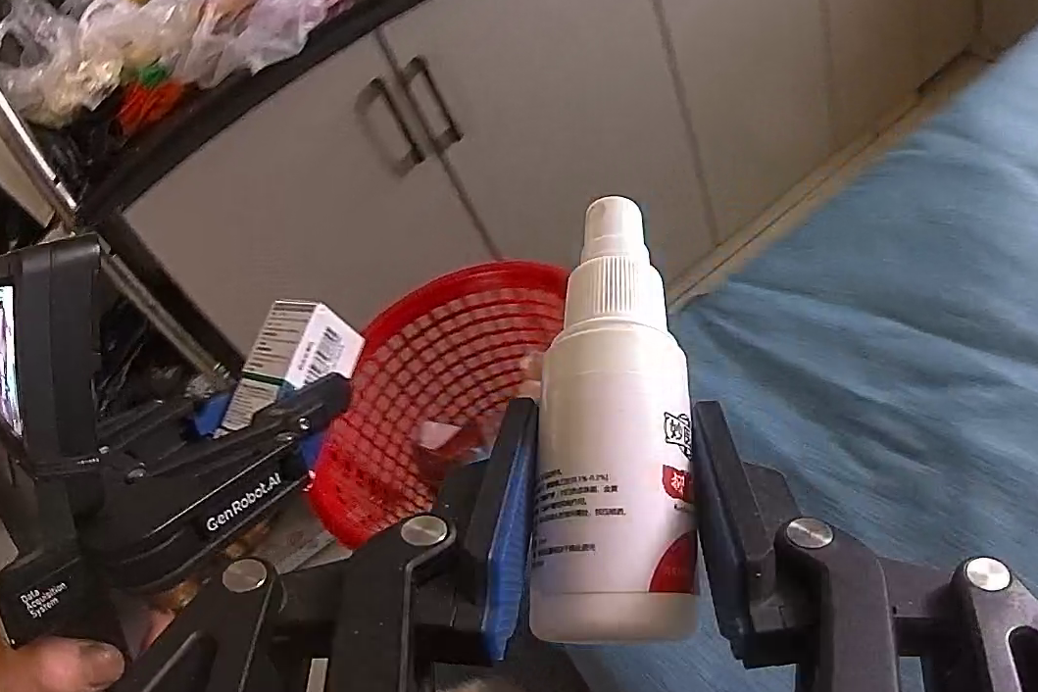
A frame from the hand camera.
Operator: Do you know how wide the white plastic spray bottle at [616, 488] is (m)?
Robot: 0.027 meters
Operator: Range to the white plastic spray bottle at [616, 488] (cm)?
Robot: 9.1 centimeters
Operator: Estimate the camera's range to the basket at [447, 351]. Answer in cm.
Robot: 41.8 centimeters
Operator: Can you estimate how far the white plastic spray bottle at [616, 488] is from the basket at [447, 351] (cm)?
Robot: 34.9 centimeters
